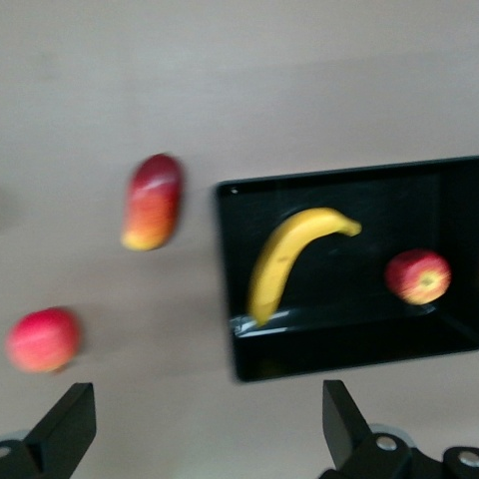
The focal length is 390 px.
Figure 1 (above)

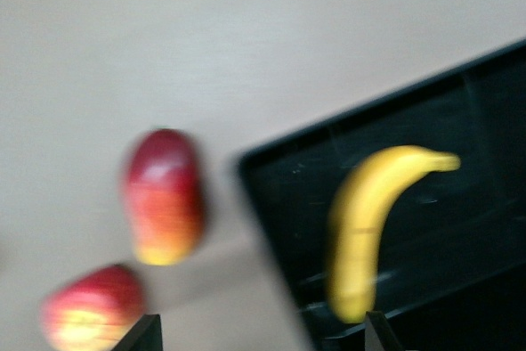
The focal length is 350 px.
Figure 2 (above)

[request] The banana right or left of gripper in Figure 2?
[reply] Right
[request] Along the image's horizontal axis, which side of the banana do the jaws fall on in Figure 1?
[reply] Left
